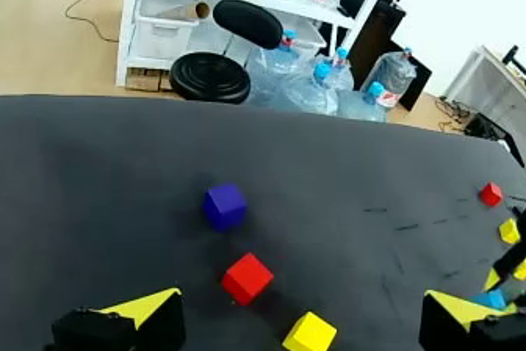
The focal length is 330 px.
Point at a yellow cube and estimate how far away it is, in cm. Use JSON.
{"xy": [309, 340], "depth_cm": 24.4}
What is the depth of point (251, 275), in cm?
26.6
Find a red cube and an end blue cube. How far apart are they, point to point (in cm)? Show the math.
Red cube: at (246, 278), depth ≈ 26.1 cm
End blue cube: at (226, 206), depth ≈ 30.2 cm
Offset in the image plane ≈ 6.2 cm
Depth offset = 30.2 − 26.1 = 4.1 cm
Straight-line distance = √(offset in the image plane² + depth offset²) = √(6.2² + 4.1²) = 7.4 cm
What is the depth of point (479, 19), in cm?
227.3
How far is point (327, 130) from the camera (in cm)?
50.2
